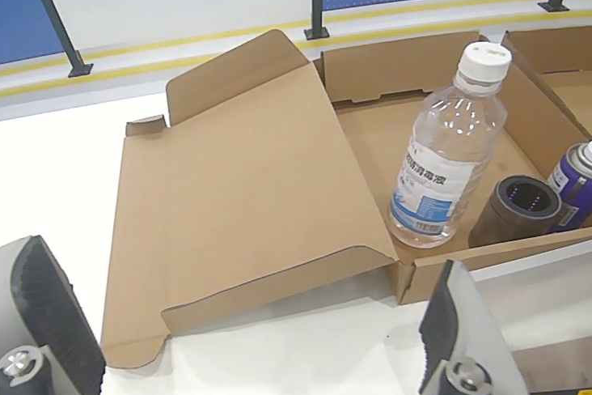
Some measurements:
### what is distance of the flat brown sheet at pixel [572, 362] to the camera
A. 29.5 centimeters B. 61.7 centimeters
A

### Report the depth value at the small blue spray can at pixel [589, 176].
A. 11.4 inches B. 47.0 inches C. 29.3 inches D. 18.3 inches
A

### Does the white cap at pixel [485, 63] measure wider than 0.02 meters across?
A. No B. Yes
B

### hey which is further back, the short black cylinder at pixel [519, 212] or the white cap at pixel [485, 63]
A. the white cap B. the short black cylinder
B

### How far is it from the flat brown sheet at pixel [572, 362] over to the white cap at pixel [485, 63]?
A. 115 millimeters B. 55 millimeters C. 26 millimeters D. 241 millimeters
D

